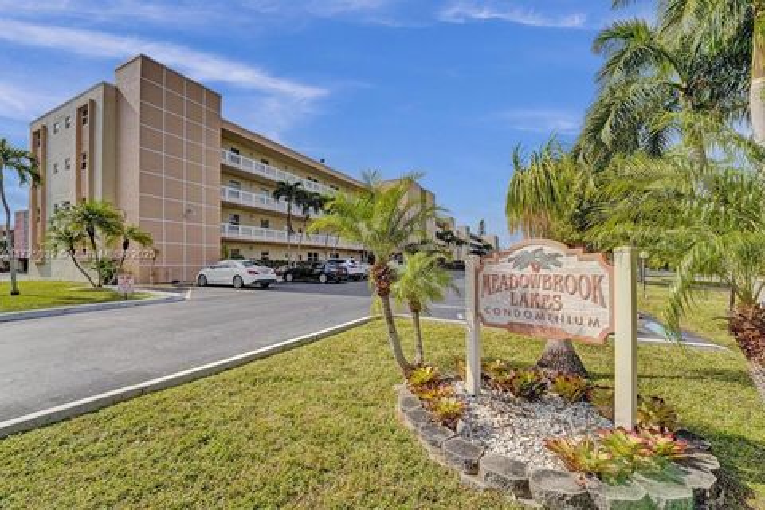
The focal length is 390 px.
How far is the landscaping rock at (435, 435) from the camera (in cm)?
360.1
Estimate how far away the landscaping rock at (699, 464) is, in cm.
305.3
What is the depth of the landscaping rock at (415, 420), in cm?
392.6
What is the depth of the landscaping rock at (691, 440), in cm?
355.0
